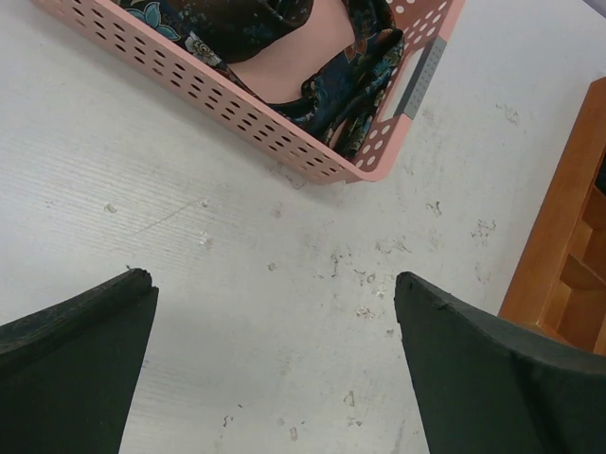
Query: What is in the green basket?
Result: The basket is pink, not green, and it holds dark patterned fabric.
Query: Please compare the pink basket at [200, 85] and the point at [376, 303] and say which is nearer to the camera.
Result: the pink basket at [200, 85]
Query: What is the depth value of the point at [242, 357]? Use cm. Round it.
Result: approx. 34 cm
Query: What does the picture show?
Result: A scuffed white surface with a pink basket of dark patterned fabric at the top, a brown wooden-looking object at the right, and two dark gripper fingers at the bottom.
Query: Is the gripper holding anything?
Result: No, the gripper fingers are apart with nothing between them.
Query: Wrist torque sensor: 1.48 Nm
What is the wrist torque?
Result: The wrist torque reads 1.48 Nm.
